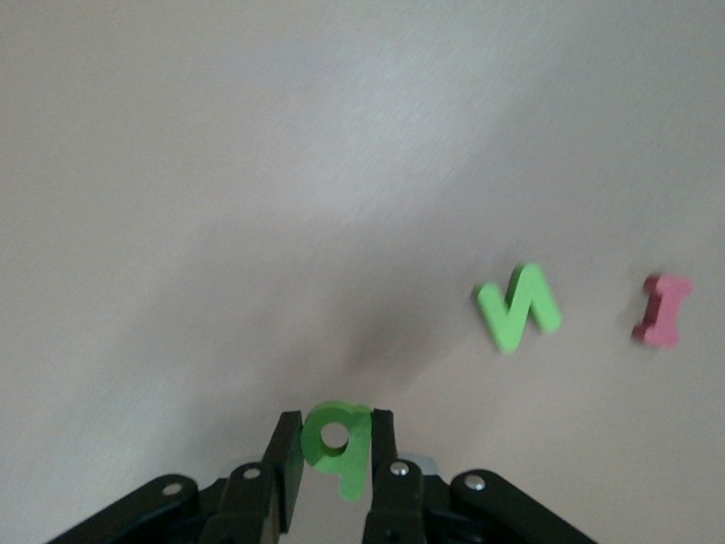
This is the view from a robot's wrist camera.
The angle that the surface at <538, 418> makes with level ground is 0°.
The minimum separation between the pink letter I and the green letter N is 0.036 metres.
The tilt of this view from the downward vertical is 6°.
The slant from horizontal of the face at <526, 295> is 6°.
